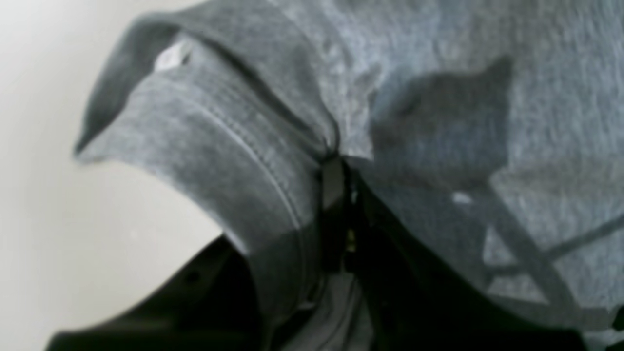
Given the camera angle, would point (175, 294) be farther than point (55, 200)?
No

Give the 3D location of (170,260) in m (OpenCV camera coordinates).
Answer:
(-0.090, 0.050, 0.161)

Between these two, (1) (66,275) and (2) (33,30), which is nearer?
(2) (33,30)

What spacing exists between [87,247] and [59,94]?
0.098 m

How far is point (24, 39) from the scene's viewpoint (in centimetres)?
12.6

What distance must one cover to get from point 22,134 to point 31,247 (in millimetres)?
86

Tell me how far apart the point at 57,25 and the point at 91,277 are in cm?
15.7

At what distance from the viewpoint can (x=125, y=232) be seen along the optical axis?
0.536 ft

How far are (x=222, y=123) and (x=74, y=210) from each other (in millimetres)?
151

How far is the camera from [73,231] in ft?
0.553

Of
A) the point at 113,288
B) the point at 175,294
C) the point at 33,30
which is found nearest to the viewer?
the point at 175,294

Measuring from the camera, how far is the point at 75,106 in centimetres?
13.6

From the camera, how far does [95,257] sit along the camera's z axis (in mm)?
174

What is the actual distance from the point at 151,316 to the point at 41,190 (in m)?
0.175

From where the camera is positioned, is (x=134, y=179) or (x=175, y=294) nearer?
(x=175, y=294)

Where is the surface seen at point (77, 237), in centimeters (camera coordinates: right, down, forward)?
(-15.6, 3.8, 17.0)

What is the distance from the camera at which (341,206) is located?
9.0 cm

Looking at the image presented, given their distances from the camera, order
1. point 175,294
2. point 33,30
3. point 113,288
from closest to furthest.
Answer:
point 175,294
point 33,30
point 113,288

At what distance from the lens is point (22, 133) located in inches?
5.76

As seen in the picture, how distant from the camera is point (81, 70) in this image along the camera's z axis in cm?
12.9

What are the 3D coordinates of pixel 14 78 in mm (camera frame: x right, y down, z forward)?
(-158, -52, 135)

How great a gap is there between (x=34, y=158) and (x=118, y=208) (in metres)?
0.055

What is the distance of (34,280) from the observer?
0.623 feet
